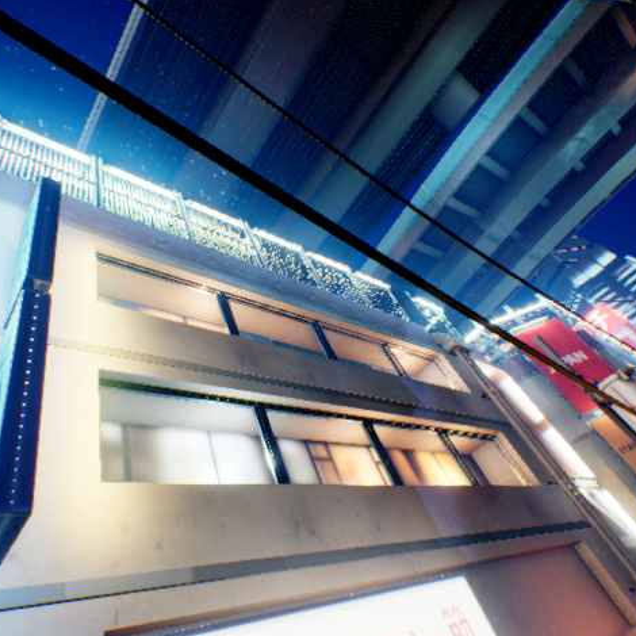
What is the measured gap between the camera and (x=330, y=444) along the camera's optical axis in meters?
9.35

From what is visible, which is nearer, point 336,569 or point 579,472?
point 336,569

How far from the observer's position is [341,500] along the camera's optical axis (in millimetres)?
6808

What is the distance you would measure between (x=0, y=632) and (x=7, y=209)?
606cm

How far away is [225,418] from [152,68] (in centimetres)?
1760

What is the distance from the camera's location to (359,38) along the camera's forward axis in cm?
2032

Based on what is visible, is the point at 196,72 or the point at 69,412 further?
the point at 196,72

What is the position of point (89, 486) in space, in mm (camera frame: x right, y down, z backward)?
(-2440, 1789, -4498)

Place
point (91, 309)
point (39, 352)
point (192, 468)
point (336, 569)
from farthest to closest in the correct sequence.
point (192, 468) > point (91, 309) > point (336, 569) > point (39, 352)

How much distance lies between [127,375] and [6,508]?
2950mm

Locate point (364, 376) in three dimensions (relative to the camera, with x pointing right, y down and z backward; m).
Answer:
(1.04, 1.35, -10.25)

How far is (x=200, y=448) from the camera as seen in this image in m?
7.12

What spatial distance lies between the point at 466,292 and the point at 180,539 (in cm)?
3499

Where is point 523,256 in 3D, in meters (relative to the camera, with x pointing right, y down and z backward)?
(15.06, -4.65, -33.42)

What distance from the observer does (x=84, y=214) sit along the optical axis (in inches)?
314

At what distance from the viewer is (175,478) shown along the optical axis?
21.1ft

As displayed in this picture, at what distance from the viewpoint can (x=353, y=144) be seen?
2276 centimetres

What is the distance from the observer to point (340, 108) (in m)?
22.8

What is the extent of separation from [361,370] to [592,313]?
221ft

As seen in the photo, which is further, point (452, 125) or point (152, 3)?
point (452, 125)

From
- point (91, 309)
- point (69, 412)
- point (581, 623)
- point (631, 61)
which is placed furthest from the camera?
point (631, 61)

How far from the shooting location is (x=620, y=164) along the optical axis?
30.1m

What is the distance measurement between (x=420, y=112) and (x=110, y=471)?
23.0 m
